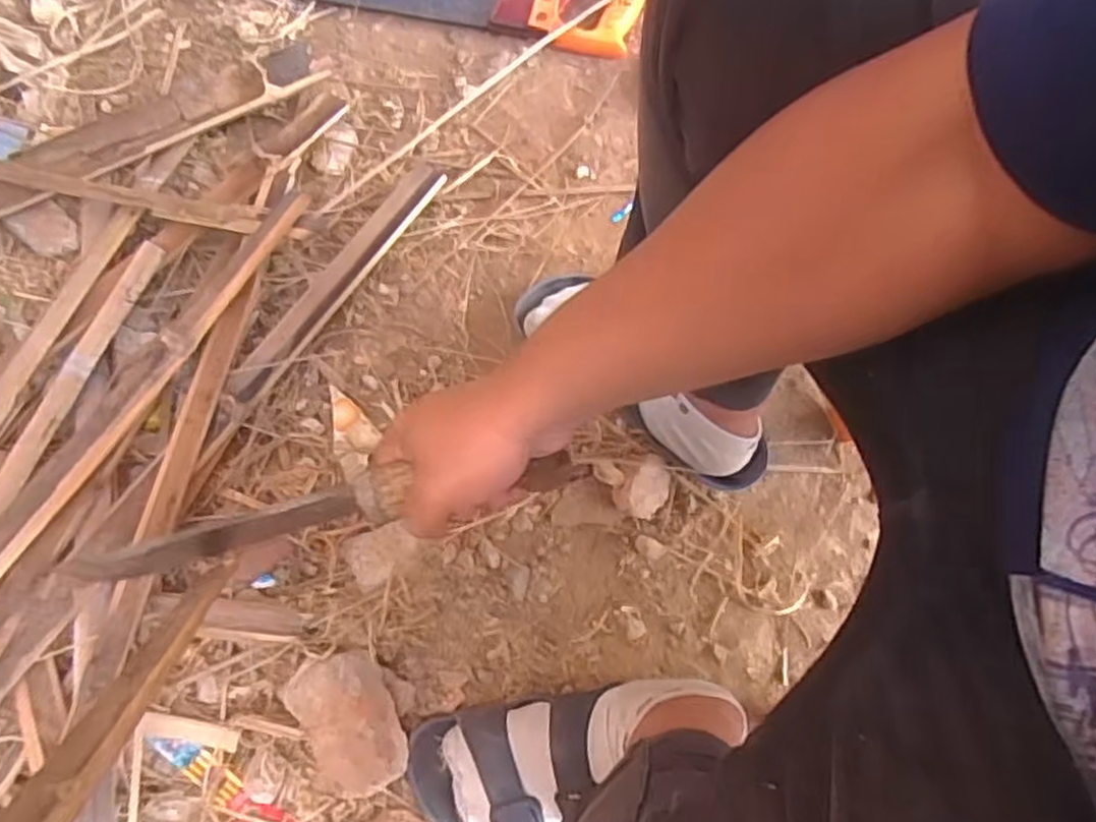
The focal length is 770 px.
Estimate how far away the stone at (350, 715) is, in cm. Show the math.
Opposite edges: (317, 658), (379, 791)
Real size ≈ 11.2 cm
Apparent size = √((379 - 317)² + (791 - 658)²) = 147 px
Depth = focal length × real size / apparent size = 770 × 11.2 / 147 = 58.7 cm
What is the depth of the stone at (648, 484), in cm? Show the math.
Opposite edges: (648, 458), (648, 520)
Real size ≈ 5.6 cm
Apparent size = 520 - 458 = 62 px
Depth = focal length × real size / apparent size = 770 × 5.6 / 62 = 69.5 cm
